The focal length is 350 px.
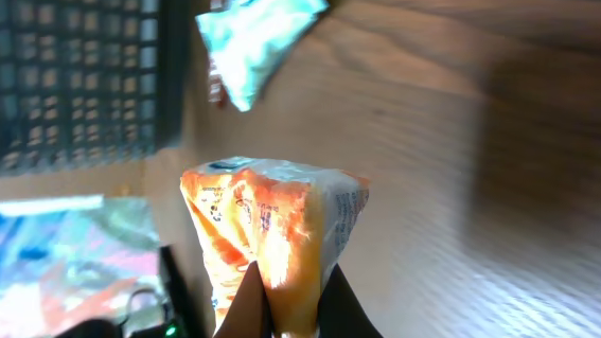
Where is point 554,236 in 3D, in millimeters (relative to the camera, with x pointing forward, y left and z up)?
(113, -81, -22)

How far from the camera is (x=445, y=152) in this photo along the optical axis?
5.68 inches

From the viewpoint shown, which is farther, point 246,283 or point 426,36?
point 426,36

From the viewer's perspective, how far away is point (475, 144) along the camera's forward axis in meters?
0.133

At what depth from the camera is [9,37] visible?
0.366 m

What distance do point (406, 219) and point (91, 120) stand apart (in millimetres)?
439

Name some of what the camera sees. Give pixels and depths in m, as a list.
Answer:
- packet (268, 228): 0.078 m

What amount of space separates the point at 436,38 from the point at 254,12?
11.2 cm

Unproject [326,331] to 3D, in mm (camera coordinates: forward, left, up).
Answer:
(62, -5, -29)

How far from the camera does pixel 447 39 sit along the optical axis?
14.1 centimetres

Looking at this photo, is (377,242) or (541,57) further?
(377,242)

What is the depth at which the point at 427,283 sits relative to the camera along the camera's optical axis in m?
0.154

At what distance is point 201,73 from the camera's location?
16.70 inches

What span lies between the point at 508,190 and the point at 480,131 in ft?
0.077

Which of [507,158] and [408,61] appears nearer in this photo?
[507,158]

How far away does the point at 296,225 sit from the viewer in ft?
0.239

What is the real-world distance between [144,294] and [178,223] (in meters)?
0.129

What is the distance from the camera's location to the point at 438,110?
146 mm
